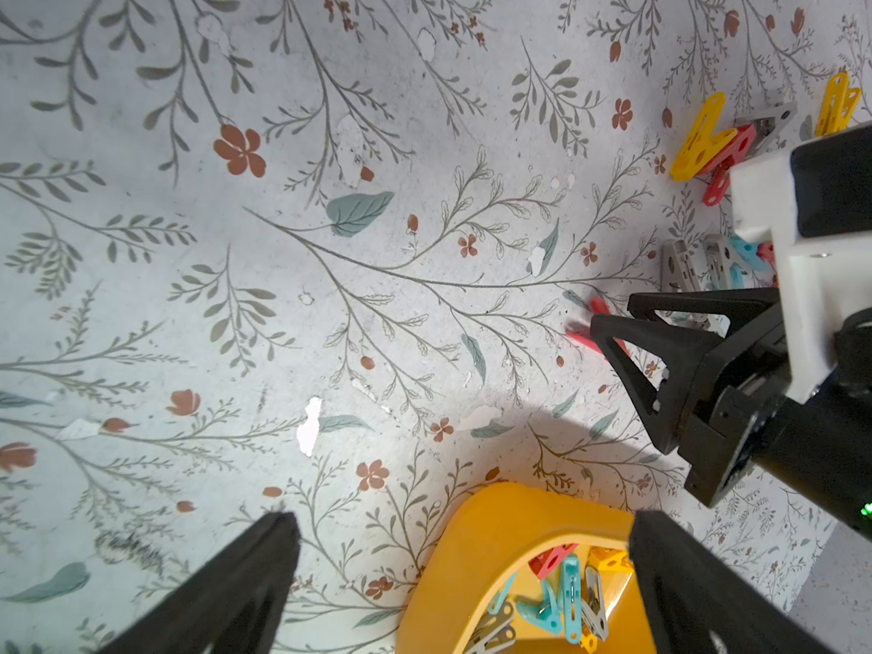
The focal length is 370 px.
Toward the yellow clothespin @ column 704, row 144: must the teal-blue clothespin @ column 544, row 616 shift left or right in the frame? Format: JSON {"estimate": "right"}
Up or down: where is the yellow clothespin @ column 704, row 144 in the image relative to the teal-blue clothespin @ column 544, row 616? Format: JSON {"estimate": "up"}
